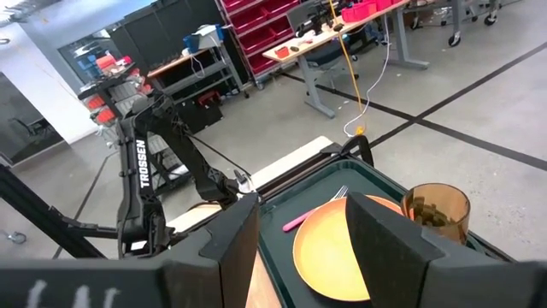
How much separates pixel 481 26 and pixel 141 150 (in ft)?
14.131

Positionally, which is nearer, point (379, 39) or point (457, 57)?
point (457, 57)

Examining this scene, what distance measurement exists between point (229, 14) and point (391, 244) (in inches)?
190.50

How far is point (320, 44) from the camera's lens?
256.5cm

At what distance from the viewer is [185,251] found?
0.205ft

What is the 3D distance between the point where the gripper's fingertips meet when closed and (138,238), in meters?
0.450

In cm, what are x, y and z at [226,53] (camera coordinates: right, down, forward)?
(-74.8, -160.6, 435.1)

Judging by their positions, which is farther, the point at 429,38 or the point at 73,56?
the point at 73,56

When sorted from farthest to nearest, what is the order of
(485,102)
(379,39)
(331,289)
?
1. (379,39)
2. (485,102)
3. (331,289)

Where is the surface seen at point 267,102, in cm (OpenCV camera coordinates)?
(-11.1, -80.4, 418.5)

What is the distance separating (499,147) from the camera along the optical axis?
1.763 meters

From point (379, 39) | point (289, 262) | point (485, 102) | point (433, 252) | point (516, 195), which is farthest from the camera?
point (379, 39)

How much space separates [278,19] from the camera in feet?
14.732

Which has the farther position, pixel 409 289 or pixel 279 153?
pixel 279 153

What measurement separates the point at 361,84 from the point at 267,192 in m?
2.928

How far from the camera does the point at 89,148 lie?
210.60 inches

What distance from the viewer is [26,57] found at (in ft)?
14.944

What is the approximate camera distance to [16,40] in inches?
175.60

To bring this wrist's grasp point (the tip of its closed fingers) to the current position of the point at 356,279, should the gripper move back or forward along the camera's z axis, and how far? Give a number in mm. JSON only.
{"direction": "forward", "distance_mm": 413}

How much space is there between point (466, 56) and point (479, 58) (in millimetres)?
160

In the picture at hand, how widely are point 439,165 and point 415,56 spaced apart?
84.02 inches

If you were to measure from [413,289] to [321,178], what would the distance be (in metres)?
0.755

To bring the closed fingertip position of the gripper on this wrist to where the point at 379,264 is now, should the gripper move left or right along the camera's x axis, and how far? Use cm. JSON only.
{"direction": "right", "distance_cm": 2.0}

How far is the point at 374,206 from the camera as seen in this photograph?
3.54 inches

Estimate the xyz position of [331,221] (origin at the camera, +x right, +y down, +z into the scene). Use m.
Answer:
(0.133, 0.153, 0.649)

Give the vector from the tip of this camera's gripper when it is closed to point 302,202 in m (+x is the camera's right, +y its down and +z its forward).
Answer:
(0.068, 0.110, 0.654)

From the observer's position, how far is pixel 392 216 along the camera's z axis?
0.082 m
